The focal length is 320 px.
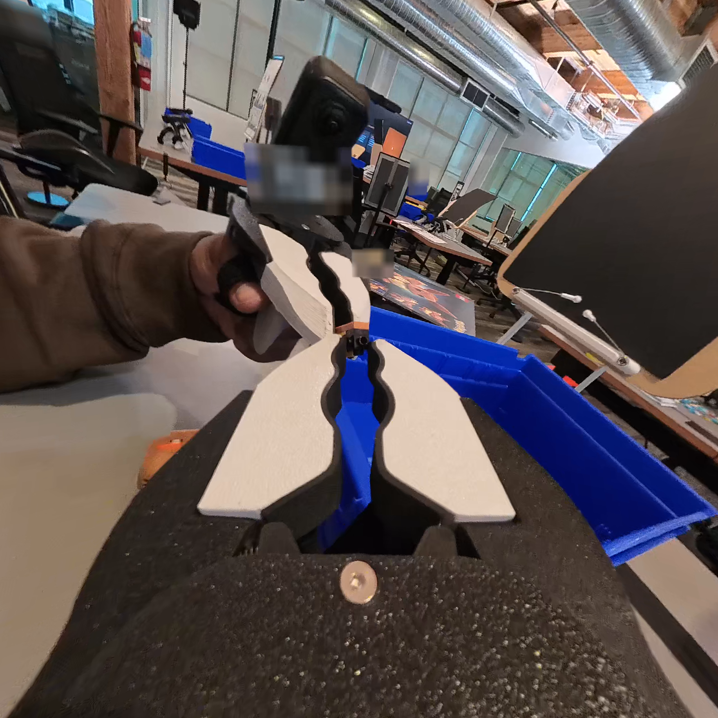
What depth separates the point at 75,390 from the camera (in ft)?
0.920

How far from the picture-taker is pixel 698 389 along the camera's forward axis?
1.189 feet

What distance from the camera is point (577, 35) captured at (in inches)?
161.32

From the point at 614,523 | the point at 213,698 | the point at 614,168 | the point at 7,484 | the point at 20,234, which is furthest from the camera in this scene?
the point at 614,168

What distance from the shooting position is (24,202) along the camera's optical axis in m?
2.218

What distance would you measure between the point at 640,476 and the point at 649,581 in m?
0.149

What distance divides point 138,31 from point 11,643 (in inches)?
126.04

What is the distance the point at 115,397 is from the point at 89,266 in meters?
0.119

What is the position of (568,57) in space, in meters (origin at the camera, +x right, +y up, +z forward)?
(3.006, 4.330, 4.609)

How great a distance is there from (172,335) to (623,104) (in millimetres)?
6714

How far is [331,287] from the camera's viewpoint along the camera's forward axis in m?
0.192

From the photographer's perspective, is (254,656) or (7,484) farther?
(7,484)

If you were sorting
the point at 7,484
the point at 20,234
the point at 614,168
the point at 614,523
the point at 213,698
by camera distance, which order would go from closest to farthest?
the point at 213,698, the point at 7,484, the point at 20,234, the point at 614,523, the point at 614,168

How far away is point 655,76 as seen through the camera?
3038mm

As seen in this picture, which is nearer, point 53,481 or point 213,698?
point 213,698

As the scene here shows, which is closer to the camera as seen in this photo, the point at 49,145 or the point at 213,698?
the point at 213,698

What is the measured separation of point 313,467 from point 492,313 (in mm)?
4482

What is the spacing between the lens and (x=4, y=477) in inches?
8.25

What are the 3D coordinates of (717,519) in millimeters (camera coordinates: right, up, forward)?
(2338, -1054, 2054)

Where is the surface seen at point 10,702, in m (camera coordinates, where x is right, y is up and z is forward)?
(-0.160, -0.158, 0.142)

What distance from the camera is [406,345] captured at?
0.999ft

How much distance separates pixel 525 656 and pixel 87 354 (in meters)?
0.323

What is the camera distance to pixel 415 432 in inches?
3.26
